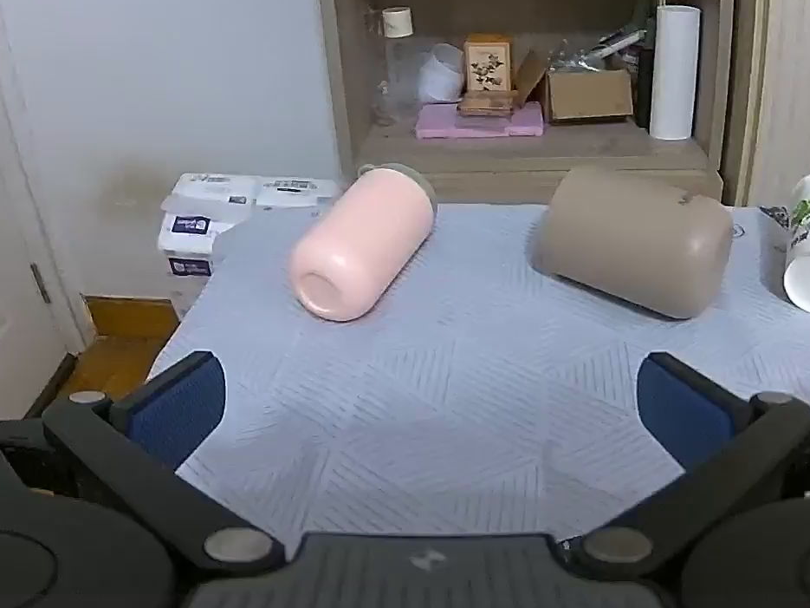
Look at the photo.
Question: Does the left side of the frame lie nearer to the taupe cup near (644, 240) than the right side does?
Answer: No

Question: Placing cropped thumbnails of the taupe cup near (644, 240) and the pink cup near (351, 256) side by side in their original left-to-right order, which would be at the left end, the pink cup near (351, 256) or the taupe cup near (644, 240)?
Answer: The pink cup

